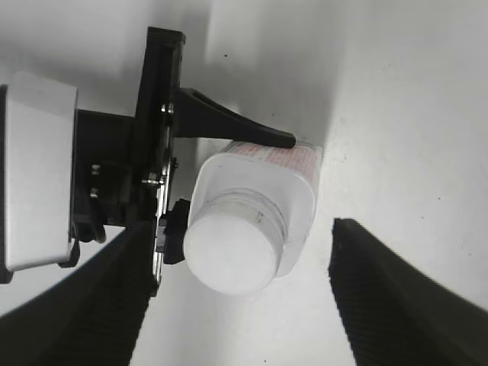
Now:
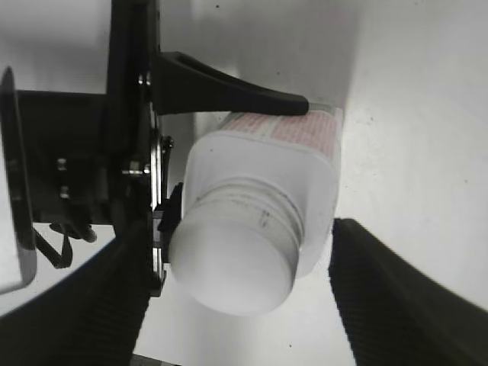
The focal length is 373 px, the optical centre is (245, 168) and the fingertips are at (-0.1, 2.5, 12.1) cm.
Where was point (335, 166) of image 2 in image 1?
[314, 186]
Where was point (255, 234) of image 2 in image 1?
[252, 227]
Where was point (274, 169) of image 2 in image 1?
[267, 184]
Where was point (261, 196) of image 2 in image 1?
[257, 202]
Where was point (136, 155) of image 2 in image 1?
[154, 169]
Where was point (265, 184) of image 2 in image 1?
[260, 194]
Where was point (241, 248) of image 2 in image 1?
[241, 237]
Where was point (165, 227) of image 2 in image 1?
[169, 231]
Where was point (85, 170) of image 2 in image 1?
[114, 175]
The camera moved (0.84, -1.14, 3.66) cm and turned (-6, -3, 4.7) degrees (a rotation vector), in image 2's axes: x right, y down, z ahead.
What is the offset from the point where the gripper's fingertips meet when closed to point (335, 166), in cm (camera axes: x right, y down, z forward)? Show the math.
Match in image 1: (314, 186)
Lens distortion: small
With the camera's turn undone = (314, 186) rotated by (6, 3, -4.7) degrees = (334, 140)
Disparity in y = 140 - 166 = -26 px
Pixels from centre = 140 - 168 = -28 px
Depth = (focal length · move down - pixels from centre · move ahead) / disparity = (373 · (-1.14) - (-28) · 3.66) / (-26) = (-425.22 - (-102.48)) / (-26) = -322.74 / (-26) = 12.4 cm
Right of the camera = (x - centre x) · depth / focal length = (335 - 245) · 12.4 / 373 = 3.0 cm
Down from the camera = (y - centre y) · depth / focal length = (166 - 168) · 12.4 / 373 = -0.1 cm
Offset = (right, down, depth) - fingertips = (3.0, -0.1, 12.4) - (-0.1, 2.5, 12.1) = (3.1, -2.6, 0.3) cm
If I closed now, would that point be between the fingertips? no
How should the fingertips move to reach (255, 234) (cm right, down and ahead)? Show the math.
Match in image 1: (252, 227)
Lens distortion: small
With the camera's turn undone = (252, 227) rotated by (6, 3, -4.7) degrees = (275, 186)
Disparity in y = 186 - 234 = -48 px
Pixels from centre = 186 - 168 = 18 px
Depth = (focal length · move down - pixels from centre · move ahead) / disparity = (373 · (-1.14) - 18 · 3.66) / (-48) = (-425.22 - 65.88) / (-48) = -491.1 / (-48) = 10.2 cm
Right of the camera = (x - centre x) · depth / focal length = (255 - 245) · 10.2 / 373 = 0.3 cm
Down from the camera = (y - centre y) · depth / focal length = (234 - 168) · 10.2 / 373 = 1.8 cm
Offset = (right, down, depth) - fingertips = (0.3, 1.8, 10.2) - (-0.1, 2.5, 12.1) = (0.4, -0.7, -1.9) cm
If I closed now, would that point be between the fingertips? maybe
